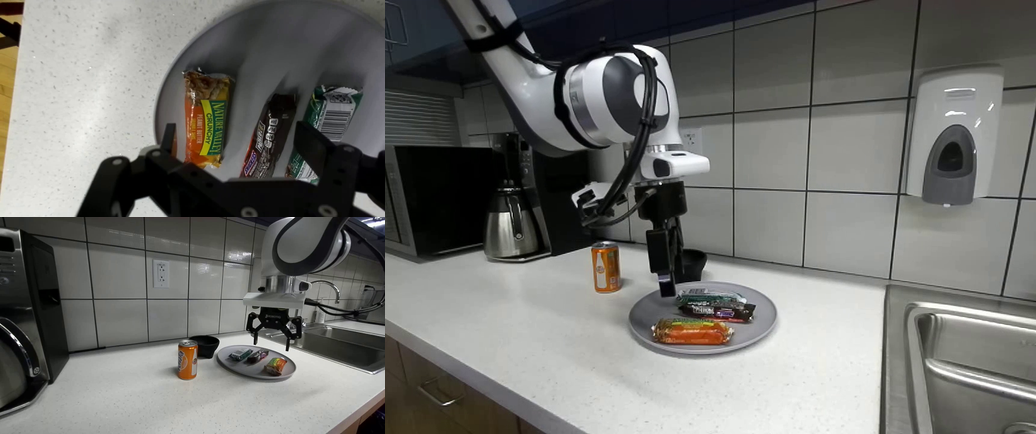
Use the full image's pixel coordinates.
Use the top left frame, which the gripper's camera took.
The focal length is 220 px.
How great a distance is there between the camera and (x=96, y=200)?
81 millimetres

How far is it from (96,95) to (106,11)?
0.089m

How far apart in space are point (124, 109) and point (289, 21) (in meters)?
0.191

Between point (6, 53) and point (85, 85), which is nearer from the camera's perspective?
point (85, 85)

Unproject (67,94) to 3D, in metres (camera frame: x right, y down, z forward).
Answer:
(-0.140, -0.012, 0.241)

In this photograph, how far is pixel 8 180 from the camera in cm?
29.9

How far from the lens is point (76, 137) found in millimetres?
267

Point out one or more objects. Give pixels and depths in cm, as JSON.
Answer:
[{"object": "orange granola bar", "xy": [206, 120], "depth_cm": 22.1}, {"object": "green-and-white wrapped bar", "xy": [338, 114], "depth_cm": 21.8}]

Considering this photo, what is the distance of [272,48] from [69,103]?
224mm

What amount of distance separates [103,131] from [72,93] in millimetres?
55

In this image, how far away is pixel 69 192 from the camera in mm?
307

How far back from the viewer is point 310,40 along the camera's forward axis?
0.686ft

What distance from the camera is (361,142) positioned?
25.5cm

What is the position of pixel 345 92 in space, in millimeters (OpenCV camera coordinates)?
(149, -14, 218)

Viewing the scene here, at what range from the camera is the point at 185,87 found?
0.230 meters

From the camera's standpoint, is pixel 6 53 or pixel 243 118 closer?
pixel 243 118

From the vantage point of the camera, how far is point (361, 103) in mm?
238

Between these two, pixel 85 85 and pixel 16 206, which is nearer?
pixel 85 85
